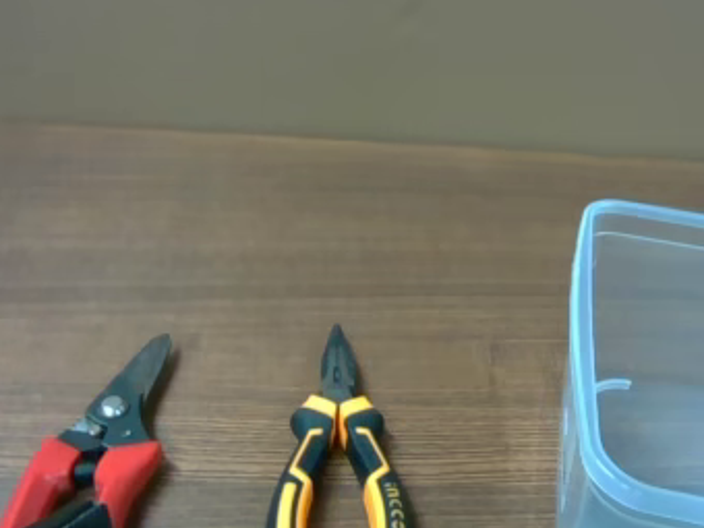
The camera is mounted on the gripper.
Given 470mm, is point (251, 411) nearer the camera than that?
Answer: yes
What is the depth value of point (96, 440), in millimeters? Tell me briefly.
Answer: Roughly 302mm from the viewpoint.
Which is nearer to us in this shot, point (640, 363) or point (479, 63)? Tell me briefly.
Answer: Point (640, 363) is closer to the camera.
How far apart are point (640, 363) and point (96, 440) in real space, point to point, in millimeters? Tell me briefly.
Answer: Roughly 274mm in a straight line.
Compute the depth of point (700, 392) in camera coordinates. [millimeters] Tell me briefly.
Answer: Depth: 346mm.
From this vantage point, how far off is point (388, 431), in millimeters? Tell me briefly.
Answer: Maybe 324mm.
